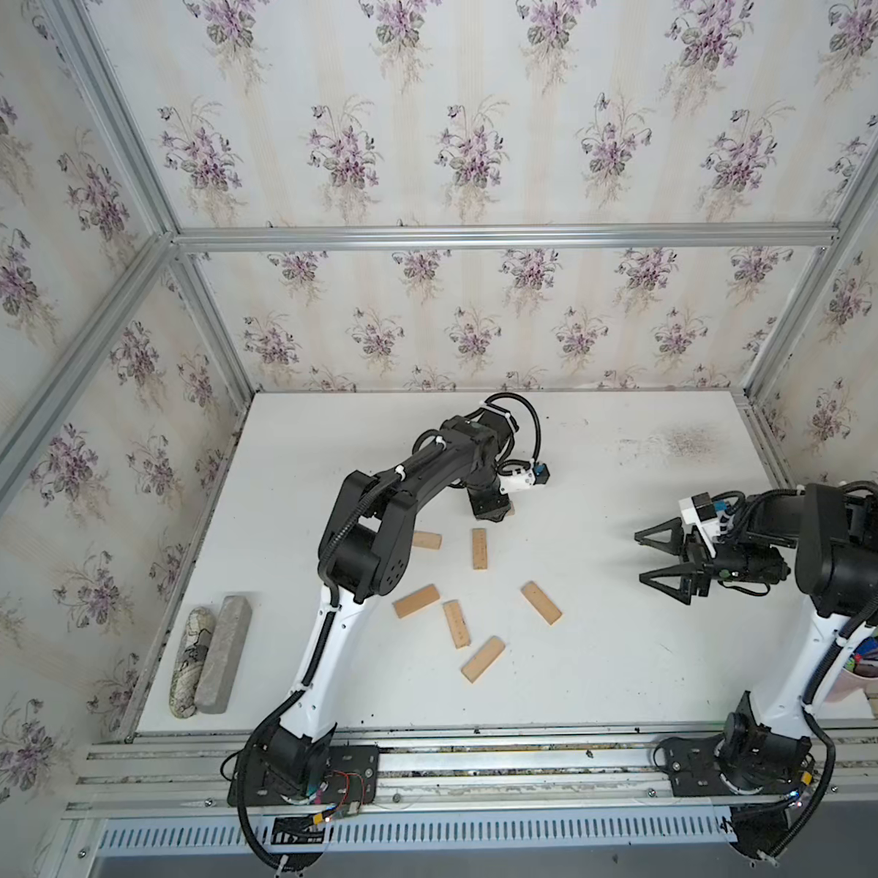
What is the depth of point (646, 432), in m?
1.169
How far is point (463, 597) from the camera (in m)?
0.915
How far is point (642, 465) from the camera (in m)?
1.107
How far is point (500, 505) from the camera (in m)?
0.921
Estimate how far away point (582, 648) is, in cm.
86.3
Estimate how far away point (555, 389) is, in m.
1.270
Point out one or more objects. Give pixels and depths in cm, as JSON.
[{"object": "wooden block", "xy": [539, 599], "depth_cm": 91.3}, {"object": "wooden block", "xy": [475, 667], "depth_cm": 83.7}, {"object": "pink cup with pens", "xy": [872, 658], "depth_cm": 76.6}, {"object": "wooden block", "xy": [459, 630], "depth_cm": 87.3}]
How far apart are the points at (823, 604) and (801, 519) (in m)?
0.093
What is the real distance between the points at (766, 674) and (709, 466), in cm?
52.6
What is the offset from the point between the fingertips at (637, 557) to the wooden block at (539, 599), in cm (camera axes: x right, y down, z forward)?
-14.8, 8.7, 6.8
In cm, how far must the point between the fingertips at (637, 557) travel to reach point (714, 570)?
11.3
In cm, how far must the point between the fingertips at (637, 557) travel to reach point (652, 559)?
14.0
